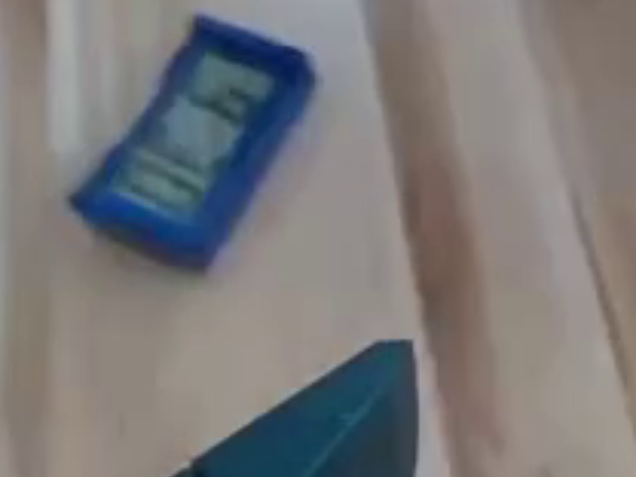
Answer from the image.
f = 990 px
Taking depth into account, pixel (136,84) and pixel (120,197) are 45 mm apart.
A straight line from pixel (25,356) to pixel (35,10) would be 104 mm long.
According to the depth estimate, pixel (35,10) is 308 mm from the camera.
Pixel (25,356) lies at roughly 263 mm from the camera.
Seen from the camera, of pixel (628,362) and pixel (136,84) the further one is pixel (136,84).
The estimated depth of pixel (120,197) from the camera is 261 mm.
